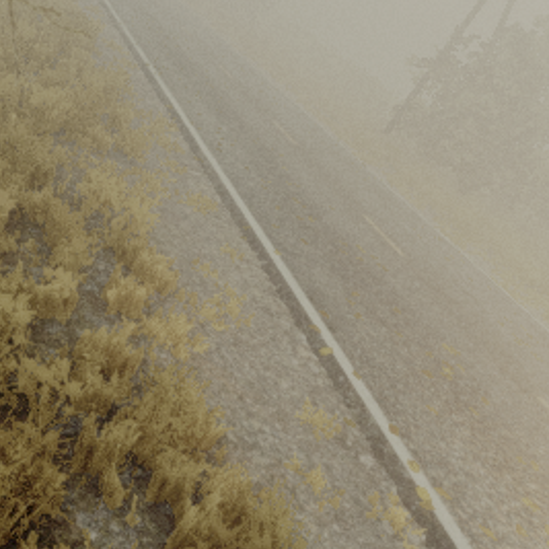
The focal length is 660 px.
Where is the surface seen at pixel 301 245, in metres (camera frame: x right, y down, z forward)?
(0.35, -0.51, 10.31)

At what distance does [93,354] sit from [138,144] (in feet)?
18.1

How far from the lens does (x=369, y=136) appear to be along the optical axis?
25.0 meters

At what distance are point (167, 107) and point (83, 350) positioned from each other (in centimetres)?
934

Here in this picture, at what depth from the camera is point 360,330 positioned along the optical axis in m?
8.82

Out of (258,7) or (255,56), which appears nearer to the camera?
(255,56)

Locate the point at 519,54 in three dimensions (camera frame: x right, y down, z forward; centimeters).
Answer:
(887, -829, 2505)

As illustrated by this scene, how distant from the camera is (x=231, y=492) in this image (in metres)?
5.24

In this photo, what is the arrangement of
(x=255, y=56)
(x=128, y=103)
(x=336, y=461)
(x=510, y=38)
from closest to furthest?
(x=336, y=461) < (x=128, y=103) < (x=510, y=38) < (x=255, y=56)

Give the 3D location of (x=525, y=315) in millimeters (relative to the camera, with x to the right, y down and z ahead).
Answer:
(4808, 645, 14298)

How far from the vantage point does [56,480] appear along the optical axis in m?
3.75

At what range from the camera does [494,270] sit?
56.2 ft

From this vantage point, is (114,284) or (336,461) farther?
(336,461)

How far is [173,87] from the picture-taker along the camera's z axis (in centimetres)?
1513

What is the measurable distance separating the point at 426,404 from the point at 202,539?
13.7 feet

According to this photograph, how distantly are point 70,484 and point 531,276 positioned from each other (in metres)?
16.0

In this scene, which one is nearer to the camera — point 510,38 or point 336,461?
point 336,461

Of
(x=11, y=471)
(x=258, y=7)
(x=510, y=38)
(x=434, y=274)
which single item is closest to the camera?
(x=11, y=471)

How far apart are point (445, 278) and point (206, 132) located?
5.31 m

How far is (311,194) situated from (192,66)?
7603mm

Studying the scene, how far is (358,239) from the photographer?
1209 cm

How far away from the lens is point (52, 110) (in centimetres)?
860

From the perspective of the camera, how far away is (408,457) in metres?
6.94
